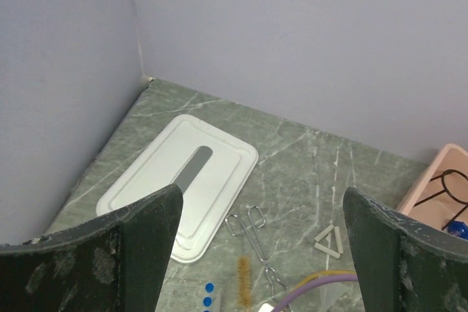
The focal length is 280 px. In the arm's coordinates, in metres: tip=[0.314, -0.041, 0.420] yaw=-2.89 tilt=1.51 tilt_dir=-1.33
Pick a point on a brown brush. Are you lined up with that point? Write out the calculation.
Brown brush: pixel (244, 263)
Going straight down, the gripper lands at: (210, 303)
Offset right in the image ≈ 0.051 m
Offset up in the image ≈ 0.066 m
Image right, in the arm's axes = (cos(yaw), sin(yaw)) = (cos(-2.89), sin(-2.89)) = (-0.969, -0.249)
Image up, in the arm's axes = (-sin(yaw), cos(yaw)) = (0.249, -0.969)
Move = offset right * image right + offset up * image up = 0.051 * (-0.969, -0.249) + 0.066 * (0.249, -0.969) = (-0.033, -0.077) m
Goal = tip + move = (0.314, -0.041) + (-0.033, -0.077) = (0.281, -0.118) m
Distance to move = sqrt((-0.033)^2 + (-0.077)^2) = 0.084 m
Lined up (within 0.02 m)? 0.084 >= 0.02, so no
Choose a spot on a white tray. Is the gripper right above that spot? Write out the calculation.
White tray: pixel (216, 185)
Going straight down, the gripper lands at: (210, 303)
Offset right in the image ≈ -0.020 m, ignoring height (the point only appears right of the landing spot because of the viewpoint)
Offset up in the image ≈ 0.217 m
Image right, in the arm's axes = (cos(yaw), sin(yaw)) = (cos(-2.89), sin(-2.89)) = (-0.969, -0.249)
Image up, in the arm's axes = (-sin(yaw), cos(yaw)) = (0.249, -0.969)
Move = offset right * image right + offset up * image up = -0.020 * (-0.969, -0.249) + 0.217 * (0.249, -0.969) = (0.073, -0.205) m
Goal = tip + move = (0.314, -0.041) + (0.073, -0.205) = (0.387, -0.246) m
Distance to move = sqrt(0.073^2 + (-0.205)^2) = 0.218 m
Lined up (within 0.02 m)? 0.218 >= 0.02, so no
